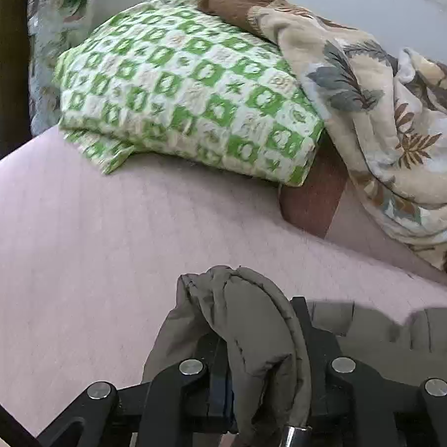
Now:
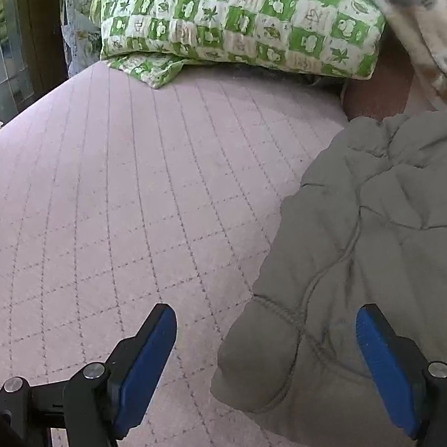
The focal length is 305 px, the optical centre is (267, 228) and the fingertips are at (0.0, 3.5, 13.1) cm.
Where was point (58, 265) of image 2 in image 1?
[17, 354]
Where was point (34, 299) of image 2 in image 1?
out of view
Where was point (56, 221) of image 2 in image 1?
[13, 309]
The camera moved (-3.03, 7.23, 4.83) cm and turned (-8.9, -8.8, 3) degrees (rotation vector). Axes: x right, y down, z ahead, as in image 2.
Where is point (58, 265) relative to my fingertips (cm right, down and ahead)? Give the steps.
In image 1: (17, 354)
Lens distortion: too large to triangulate
Estimated depth ≈ 22.2 cm
Right of the camera ≈ -18.5 cm
Down from the camera ≈ 3.3 cm
From the fingertips = (right, down, depth) - fingertips = (-18.5, 3.3, 22.2) - (0.0, 3.5, 13.1) = (-18.5, -0.2, 9.1) cm
If I closed now, would that point be between the fingertips? no
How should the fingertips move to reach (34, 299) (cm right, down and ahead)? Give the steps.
In image 1: out of view, so can't triangulate
Estimated depth ≈ 19.7 cm
Right of the camera ≈ -19.6 cm
Down from the camera ≈ 6.0 cm
From the fingertips = (right, down, depth) - fingertips = (-19.6, 6.0, 19.7) - (0.0, 3.5, 13.1) = (-19.6, 2.5, 6.6) cm
If I closed now, would that point be between the fingertips? no
